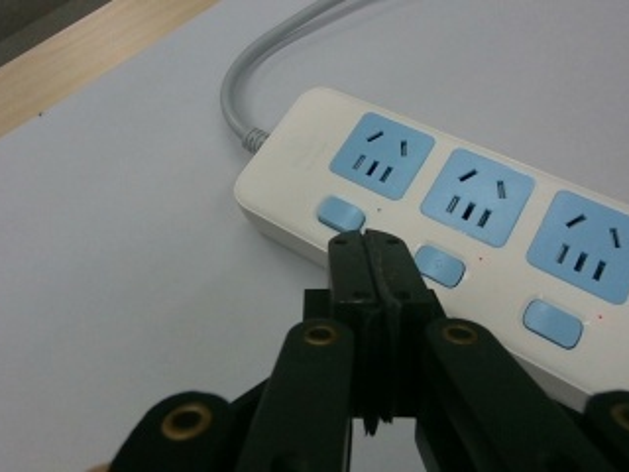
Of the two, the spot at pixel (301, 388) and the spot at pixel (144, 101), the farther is the spot at pixel (144, 101).
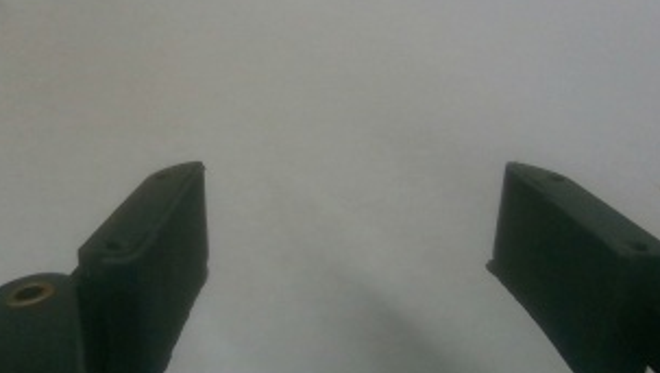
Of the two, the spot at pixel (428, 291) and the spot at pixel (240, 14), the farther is the spot at pixel (240, 14).
